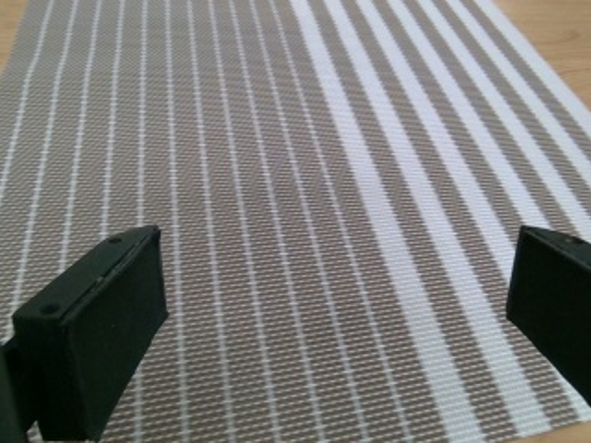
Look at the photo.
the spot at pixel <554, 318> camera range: 81 mm
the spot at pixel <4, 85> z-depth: 183 mm
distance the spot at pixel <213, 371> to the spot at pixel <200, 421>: 14 mm
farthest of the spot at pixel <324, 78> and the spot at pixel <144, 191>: the spot at pixel <324, 78>
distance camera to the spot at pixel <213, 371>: 122 mm
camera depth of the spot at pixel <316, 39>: 231 mm
